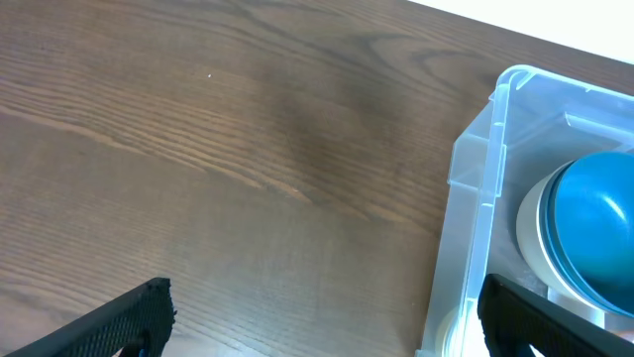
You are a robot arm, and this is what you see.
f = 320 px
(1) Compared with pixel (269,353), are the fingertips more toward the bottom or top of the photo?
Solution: Top.
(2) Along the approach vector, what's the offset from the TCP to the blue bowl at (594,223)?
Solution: 9.7 inches.
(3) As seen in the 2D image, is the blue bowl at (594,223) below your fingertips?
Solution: No.
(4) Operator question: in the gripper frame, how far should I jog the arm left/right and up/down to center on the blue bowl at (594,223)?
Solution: Right by 12.9 inches and down by 5.6 inches.
